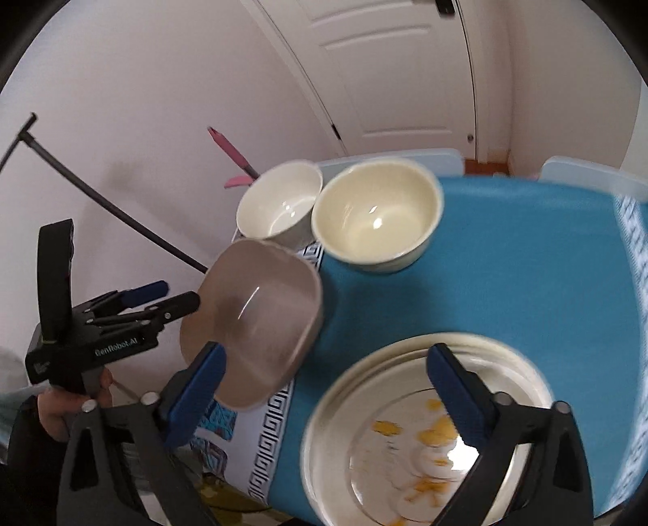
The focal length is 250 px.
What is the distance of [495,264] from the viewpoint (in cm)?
17.3

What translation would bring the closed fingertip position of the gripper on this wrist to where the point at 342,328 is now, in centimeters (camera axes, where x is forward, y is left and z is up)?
(8.2, -1.6, -1.2)

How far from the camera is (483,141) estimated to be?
901 mm

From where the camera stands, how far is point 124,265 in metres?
0.445

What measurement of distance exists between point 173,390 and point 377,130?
51.90 inches

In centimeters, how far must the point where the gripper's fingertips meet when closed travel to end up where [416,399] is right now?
8.3

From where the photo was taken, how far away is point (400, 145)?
113.3 cm

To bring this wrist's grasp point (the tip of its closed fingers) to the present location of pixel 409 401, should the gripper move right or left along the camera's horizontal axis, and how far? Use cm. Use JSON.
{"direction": "right", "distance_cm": 5.8}

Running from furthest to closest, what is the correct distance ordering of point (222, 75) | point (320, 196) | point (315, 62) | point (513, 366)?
1. point (315, 62)
2. point (222, 75)
3. point (320, 196)
4. point (513, 366)

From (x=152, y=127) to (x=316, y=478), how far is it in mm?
748

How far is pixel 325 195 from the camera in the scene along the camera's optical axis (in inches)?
8.72

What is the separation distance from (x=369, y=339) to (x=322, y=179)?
0.162m

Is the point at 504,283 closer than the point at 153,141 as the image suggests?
Yes

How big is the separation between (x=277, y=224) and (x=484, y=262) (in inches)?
8.97

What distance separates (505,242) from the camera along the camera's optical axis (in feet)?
0.573

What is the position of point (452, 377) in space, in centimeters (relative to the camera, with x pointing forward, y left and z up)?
(8.2, -5.1, -4.2)

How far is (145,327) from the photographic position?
0.406ft

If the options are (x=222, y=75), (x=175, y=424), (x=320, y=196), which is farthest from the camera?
(x=222, y=75)

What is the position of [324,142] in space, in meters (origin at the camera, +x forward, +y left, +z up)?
(1.175, -0.006, 0.680)

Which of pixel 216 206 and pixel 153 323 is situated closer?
pixel 153 323

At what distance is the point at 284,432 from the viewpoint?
191 mm

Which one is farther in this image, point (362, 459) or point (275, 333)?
point (275, 333)

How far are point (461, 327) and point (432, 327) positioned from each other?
24 mm

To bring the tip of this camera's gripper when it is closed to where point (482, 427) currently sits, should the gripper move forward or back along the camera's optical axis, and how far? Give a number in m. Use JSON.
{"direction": "back", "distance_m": 0.072}

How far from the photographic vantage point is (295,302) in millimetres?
238

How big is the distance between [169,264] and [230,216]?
10.30 inches

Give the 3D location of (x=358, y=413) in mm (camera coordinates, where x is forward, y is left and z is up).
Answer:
(155, -25, -100)
